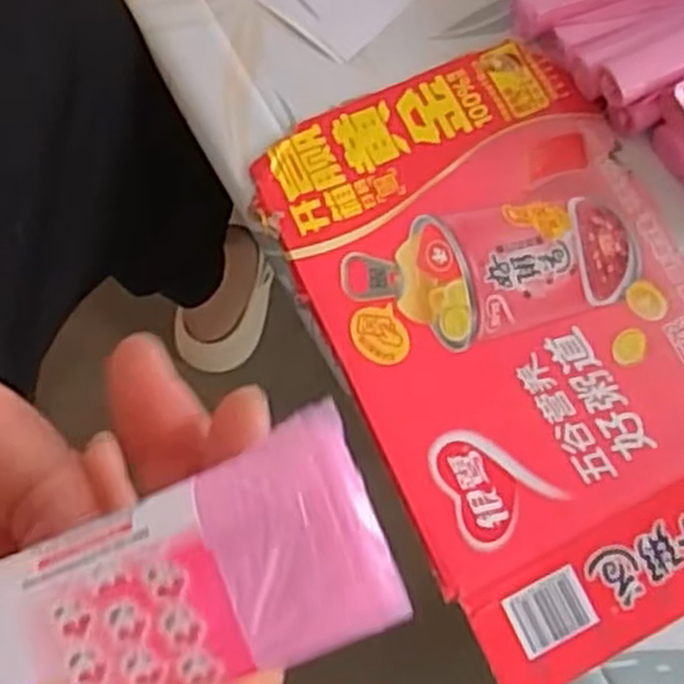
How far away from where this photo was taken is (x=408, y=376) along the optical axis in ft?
1.524

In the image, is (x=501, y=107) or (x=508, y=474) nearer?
(x=508, y=474)

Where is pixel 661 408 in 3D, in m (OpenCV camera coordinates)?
(0.167, 0.033, 0.456)

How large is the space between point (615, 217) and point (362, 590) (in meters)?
0.386

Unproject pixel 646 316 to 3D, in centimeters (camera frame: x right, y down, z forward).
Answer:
(16.5, -1.5, 46.8)

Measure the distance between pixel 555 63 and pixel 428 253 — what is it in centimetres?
14.4

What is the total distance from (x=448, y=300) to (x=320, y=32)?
0.187m

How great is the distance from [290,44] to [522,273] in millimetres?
200

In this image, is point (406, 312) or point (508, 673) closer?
point (508, 673)

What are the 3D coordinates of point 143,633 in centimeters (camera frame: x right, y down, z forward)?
(-3.0, 4.4, 14.4)

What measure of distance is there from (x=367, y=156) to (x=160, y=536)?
1.244ft

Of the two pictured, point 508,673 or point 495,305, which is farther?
point 495,305

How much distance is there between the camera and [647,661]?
431 mm

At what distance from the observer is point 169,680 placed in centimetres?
14.5

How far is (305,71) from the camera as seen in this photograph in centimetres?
51.1

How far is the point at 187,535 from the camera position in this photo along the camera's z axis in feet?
0.476

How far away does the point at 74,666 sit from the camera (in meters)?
0.143

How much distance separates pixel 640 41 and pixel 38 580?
1.447 ft

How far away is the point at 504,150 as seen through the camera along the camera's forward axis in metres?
0.495

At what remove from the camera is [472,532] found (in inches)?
17.50

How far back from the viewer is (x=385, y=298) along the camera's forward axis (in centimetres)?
47.3
